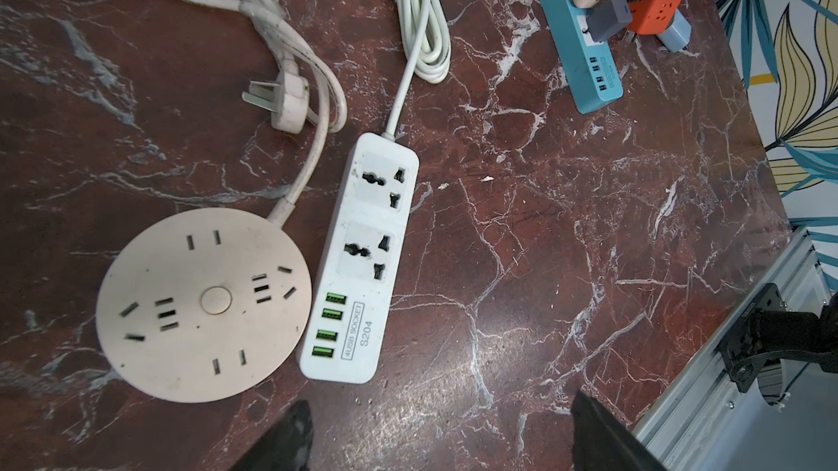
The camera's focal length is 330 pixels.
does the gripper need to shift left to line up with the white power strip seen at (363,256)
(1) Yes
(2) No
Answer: 1
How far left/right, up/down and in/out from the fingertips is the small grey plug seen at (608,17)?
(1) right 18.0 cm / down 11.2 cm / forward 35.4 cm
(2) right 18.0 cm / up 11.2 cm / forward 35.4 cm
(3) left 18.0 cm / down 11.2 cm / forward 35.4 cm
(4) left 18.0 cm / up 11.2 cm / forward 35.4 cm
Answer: 2
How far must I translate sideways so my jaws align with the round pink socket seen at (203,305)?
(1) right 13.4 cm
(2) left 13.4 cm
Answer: 2
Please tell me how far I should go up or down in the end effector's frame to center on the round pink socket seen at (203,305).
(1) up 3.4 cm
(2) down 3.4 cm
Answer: 2
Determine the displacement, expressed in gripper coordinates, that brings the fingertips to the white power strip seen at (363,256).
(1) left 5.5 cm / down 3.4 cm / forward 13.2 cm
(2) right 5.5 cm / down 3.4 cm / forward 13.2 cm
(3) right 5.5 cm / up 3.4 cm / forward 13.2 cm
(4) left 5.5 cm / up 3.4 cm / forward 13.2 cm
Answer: 1
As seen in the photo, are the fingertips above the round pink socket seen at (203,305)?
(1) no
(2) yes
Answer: 1
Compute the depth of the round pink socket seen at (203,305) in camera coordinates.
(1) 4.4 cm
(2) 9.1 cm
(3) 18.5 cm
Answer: 3
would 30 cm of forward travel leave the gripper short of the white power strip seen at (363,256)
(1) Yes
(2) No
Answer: 2
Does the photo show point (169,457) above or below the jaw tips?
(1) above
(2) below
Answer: 2
